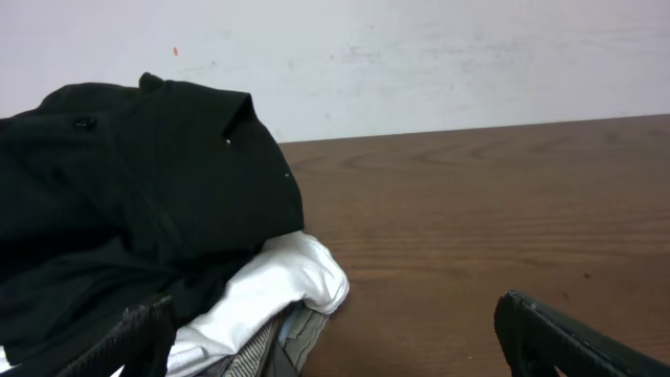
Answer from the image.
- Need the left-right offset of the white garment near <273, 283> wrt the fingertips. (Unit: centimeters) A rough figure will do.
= 4 to the left
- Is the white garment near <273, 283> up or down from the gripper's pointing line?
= down
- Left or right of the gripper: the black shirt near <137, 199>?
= left
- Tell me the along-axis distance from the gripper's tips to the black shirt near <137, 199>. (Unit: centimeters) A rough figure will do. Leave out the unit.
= 9
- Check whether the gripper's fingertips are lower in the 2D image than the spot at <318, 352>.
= no
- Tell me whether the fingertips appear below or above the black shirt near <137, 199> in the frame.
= below
